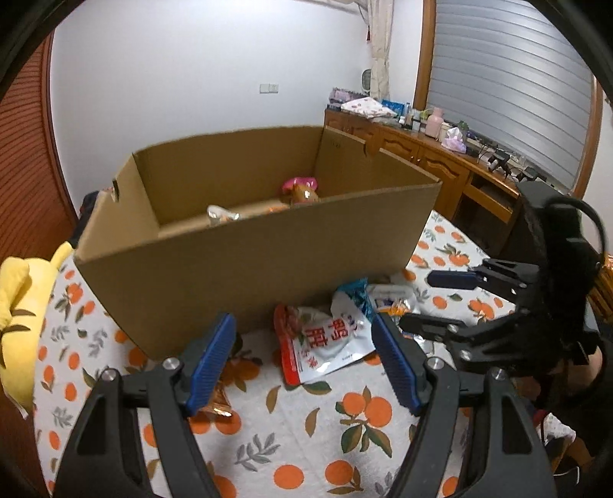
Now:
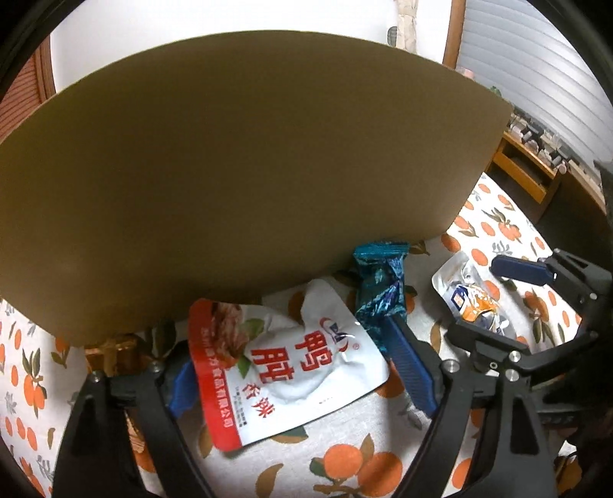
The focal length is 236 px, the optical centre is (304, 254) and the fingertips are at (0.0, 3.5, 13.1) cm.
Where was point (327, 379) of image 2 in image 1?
[346, 346]
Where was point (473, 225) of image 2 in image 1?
[426, 260]
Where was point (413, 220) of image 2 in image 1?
[380, 263]
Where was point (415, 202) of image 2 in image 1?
[380, 254]
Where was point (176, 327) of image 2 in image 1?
[242, 337]
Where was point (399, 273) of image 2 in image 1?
[363, 296]
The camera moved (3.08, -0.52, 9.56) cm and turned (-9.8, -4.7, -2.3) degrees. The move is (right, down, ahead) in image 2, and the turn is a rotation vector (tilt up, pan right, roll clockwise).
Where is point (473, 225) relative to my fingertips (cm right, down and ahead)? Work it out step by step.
Match in image 1: (426, 260)
Lens distortion: too large to triangulate
Depth ≈ 18.6 cm
Right of the camera ≈ 16.5 cm
Down from the camera ≈ -2.8 cm
Offset = (right, down, depth) - fingertips = (16.5, -2.8, 18.6) - (0.0, 3.5, 13.1) = (16.5, -6.3, 5.5) cm
Is that point where the fingertips would close? no
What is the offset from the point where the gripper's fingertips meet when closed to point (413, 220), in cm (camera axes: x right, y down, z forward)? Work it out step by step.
Match in image 1: (380, 263)
Lens distortion: too large to triangulate
Depth ≈ 13.1 cm
Right of the camera ≈ 6.6 cm
Down from the camera ≈ -2.0 cm
Offset = (right, down, depth) - fingertips = (6.6, -2.0, 13.1) - (0.0, 3.5, 13.1) = (6.6, -5.5, 0.0) cm
Is that point where the fingertips would close? no
